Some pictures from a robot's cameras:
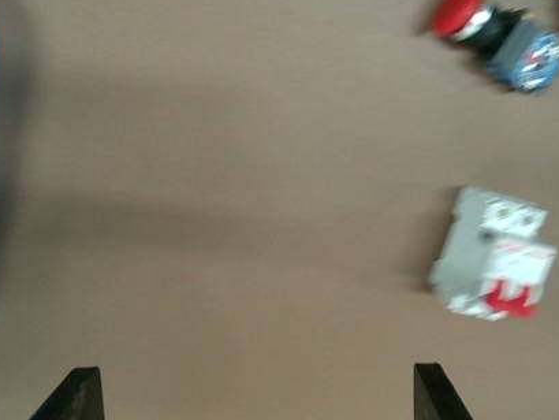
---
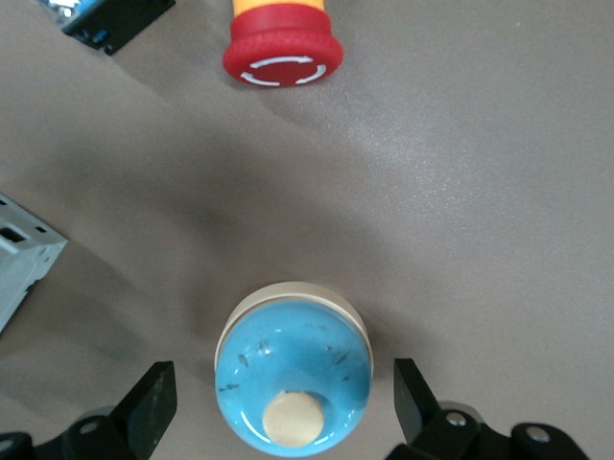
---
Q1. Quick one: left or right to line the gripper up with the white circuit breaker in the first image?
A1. Right

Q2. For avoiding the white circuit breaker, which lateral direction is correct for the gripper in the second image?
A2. Right

